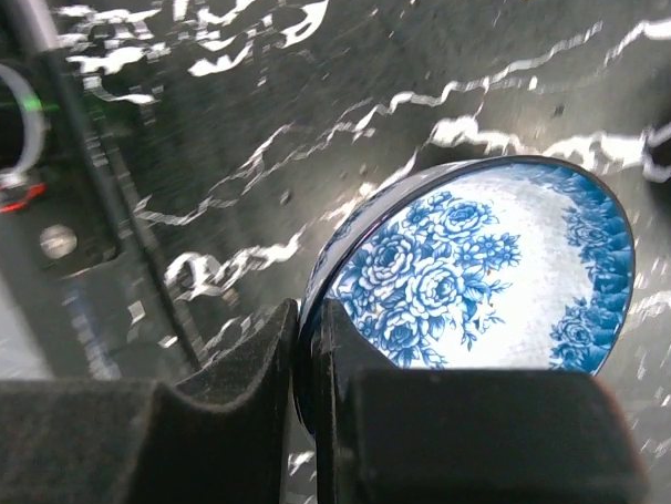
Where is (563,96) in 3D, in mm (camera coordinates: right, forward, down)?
(99, 189, -67)

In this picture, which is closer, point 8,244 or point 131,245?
point 131,245

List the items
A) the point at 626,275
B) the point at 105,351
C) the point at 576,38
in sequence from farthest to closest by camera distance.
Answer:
the point at 105,351 → the point at 576,38 → the point at 626,275

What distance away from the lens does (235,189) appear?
241 mm

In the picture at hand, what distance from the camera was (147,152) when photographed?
251 millimetres

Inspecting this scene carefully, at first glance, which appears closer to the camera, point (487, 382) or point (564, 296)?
point (487, 382)

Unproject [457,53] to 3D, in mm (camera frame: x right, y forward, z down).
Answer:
(55, 196, -89)

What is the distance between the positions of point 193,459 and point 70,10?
0.286 m

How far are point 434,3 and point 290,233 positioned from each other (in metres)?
0.129

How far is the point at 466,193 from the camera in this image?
15.7cm

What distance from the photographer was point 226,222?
9.74 inches

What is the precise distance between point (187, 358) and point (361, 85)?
196 mm

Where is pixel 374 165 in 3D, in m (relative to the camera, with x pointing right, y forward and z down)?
(0.020, 0.218, -0.043)

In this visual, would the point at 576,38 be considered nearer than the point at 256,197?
Yes

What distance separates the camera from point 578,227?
0.509ft

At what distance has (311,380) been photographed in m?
0.121

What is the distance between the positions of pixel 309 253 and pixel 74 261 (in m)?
0.162

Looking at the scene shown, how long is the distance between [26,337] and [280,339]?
0.996ft

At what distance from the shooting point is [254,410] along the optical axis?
6.1 cm

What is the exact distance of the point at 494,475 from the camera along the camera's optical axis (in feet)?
0.096

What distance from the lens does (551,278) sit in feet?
0.537

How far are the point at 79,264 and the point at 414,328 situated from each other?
22.6 cm

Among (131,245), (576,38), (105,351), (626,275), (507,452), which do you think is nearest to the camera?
(507,452)
